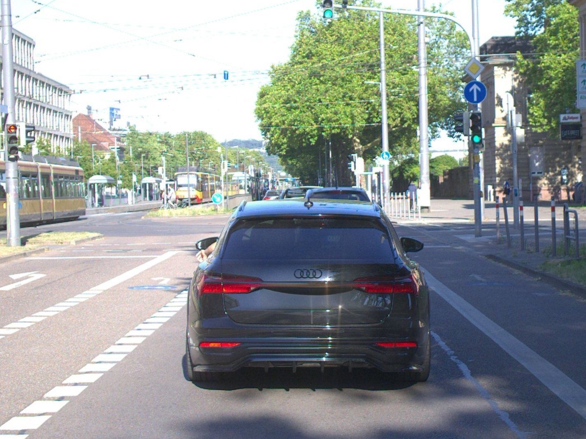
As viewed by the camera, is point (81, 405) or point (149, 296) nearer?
point (81, 405)

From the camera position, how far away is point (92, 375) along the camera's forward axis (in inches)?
448

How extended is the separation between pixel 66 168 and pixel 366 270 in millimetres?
62125

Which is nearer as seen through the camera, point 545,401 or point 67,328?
point 545,401

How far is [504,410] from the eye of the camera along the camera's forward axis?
31.8 feet

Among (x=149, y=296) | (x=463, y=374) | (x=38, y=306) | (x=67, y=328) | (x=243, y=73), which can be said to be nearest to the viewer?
(x=463, y=374)

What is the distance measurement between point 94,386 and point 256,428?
2.23 meters

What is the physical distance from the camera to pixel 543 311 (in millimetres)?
16678

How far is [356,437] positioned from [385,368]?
40.4 inches

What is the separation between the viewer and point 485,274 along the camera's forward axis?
22957 millimetres

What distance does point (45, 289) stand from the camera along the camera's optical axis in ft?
67.0

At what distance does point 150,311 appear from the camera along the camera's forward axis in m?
17.1

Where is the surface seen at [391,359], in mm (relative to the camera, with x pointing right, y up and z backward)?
(686, -966, -9788)

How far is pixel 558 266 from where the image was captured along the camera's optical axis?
22226mm

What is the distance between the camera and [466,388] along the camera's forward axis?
10574mm

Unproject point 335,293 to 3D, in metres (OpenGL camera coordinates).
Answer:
(0.30, -0.52, -9.94)

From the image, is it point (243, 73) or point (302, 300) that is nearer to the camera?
point (302, 300)

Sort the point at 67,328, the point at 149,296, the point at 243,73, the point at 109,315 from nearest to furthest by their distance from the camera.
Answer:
the point at 67,328 → the point at 109,315 → the point at 149,296 → the point at 243,73

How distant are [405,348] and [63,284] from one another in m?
12.3

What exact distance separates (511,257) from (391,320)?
17.0m

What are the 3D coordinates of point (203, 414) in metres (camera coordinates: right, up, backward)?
(-0.60, -1.30, -9.43)

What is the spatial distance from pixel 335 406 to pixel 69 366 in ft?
10.6

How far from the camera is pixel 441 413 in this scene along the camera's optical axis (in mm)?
9576
